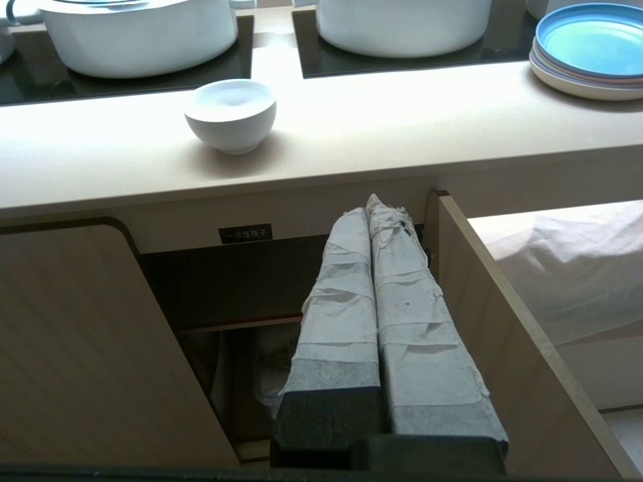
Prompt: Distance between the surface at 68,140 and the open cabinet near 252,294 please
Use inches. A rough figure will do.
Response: approximately 19 in

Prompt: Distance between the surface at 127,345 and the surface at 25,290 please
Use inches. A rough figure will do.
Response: approximately 7 in

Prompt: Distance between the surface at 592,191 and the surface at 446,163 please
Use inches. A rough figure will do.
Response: approximately 9 in

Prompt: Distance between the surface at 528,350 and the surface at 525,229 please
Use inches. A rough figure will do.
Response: approximately 21 in

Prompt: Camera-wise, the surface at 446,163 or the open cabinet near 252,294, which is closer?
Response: the surface at 446,163

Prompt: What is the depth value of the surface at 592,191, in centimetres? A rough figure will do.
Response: approximately 57 cm

